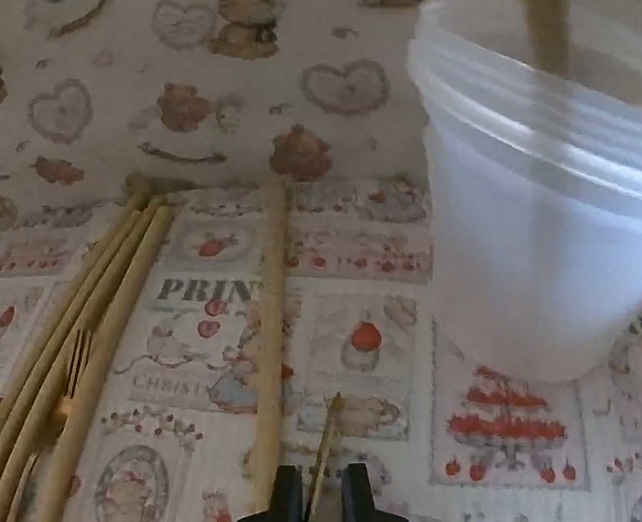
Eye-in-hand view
the spot at (325, 448) vs the lone chopstick at (271, 324), which is further away When the spot at (325, 448) and the lone chopstick at (271, 324) are compared by camera distance, the farther is the lone chopstick.
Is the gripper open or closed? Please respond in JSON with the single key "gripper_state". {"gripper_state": "open"}
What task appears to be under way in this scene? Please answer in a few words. Apparently picking up sticks or utensils
If I'm looking through this camera, how far away is the plastic cup at (582, 221)? Measure in inches. Seen from the camera, the plastic cup at (582, 221) lies at a depth of 3.3 inches.
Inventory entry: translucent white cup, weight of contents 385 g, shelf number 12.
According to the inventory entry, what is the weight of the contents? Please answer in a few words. 385 g
Can you tell how far the spot at (417, 58) is from the camera? Measure in inches. Looking through the camera, the spot at (417, 58) is about 3.9 inches away.
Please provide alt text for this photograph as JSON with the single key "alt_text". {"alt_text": "Dark gripper jaws at the lower edge, near wooden sticks, a gold-coloured fork and a translucent white cup on a patterned fabric surface."}
Is the gap between the camera and the spot at (165, 217) smaller than 5 inches? No
